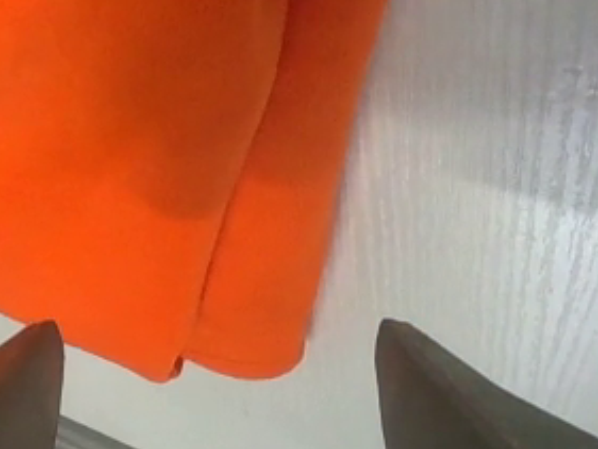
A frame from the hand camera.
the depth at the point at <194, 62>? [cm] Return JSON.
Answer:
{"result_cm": 14}
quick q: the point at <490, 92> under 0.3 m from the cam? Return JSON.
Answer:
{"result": true}
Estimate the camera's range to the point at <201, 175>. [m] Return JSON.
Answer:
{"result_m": 0.16}
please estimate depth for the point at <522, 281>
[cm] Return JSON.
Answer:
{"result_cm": 19}
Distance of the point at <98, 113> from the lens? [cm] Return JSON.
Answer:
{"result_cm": 16}
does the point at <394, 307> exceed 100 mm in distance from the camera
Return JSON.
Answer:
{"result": true}
